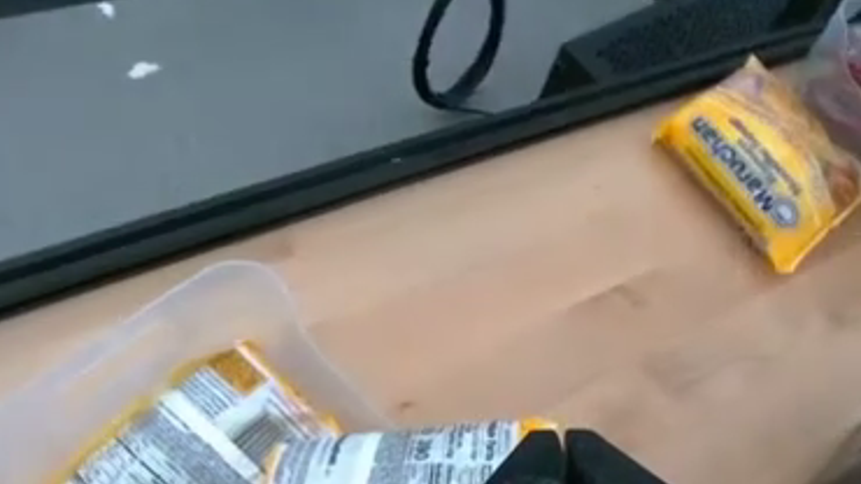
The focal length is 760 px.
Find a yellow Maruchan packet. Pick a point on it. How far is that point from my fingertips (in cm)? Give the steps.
Where the fingertips would meet: pixel (569, 470), depth ≈ 11.0 cm
Yellow Maruchan packet: pixel (750, 140), depth ≈ 51.1 cm
Ahead = object depth - fingertip depth = 51.1 - 11.0 = 40.1 cm
Right of the fingertips ≈ 16.1 cm
Down from the fingertips ≈ -15.3 cm
Total distance = √(ahead² + right² + down²) = √(40.1² + 16.1² + (-15.3)²) = 45.8 cm
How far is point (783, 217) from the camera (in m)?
0.496
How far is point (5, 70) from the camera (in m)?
1.373
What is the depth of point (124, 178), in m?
1.342
